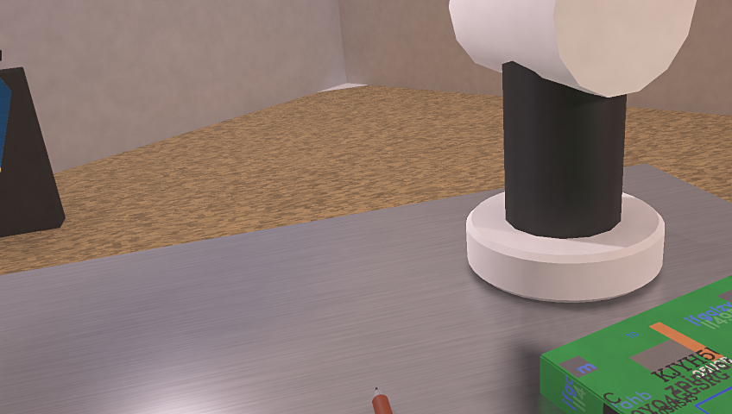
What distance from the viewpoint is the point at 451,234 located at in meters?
0.565

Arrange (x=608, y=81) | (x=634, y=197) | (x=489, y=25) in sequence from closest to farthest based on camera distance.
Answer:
(x=608, y=81)
(x=489, y=25)
(x=634, y=197)

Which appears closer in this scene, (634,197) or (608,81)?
(608,81)

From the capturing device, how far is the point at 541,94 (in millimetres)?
427

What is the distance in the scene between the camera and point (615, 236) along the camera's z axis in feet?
1.483

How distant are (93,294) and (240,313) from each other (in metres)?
0.133

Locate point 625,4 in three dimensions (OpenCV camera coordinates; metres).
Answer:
(0.148, -0.116, 0.387)

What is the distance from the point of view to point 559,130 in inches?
16.92

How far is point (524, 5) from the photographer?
1.288 ft

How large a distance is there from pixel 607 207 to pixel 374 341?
180 millimetres

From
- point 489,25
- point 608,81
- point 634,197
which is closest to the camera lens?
point 608,81

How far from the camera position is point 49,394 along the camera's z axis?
406mm

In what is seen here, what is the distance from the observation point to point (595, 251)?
0.435 m

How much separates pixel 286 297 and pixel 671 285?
266 mm

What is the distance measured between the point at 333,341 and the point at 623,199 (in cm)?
24.6

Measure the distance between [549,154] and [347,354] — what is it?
0.598ft

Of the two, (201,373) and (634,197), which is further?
(634,197)

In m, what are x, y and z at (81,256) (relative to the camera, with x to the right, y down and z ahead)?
(-1.068, 0.186, 2.539)

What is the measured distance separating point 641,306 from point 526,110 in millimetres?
146

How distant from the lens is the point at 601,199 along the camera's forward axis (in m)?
0.449

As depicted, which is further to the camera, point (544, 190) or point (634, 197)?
point (634, 197)

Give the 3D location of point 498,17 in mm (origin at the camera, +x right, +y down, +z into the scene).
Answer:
(82, -117, 419)

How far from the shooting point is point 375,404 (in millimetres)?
356
